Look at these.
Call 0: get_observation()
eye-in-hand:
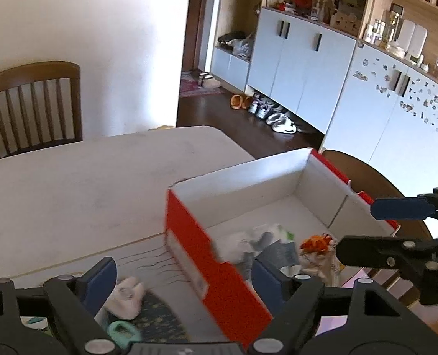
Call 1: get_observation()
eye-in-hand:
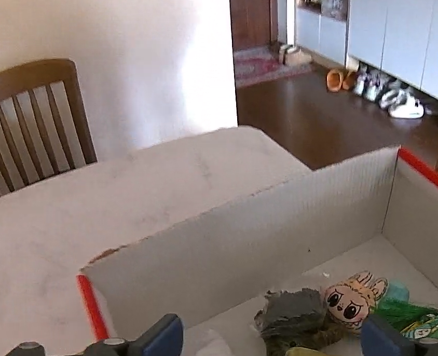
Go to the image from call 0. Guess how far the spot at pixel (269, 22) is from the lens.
It's roughly 224.0cm from the lens.
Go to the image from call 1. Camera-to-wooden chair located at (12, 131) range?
Roughly 104.4cm.
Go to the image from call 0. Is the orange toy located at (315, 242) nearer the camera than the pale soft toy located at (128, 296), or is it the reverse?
Pretty sure it's the pale soft toy.
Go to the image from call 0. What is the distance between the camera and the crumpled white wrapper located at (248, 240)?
36.9cm, roughly.
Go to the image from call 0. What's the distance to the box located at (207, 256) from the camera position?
30.3cm or so.
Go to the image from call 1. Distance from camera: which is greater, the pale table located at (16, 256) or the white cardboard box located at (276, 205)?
The more distant is the pale table.
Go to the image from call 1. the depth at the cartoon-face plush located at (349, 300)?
28.2cm.
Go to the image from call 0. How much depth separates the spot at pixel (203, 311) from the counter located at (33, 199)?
Around 8.1cm, I think.
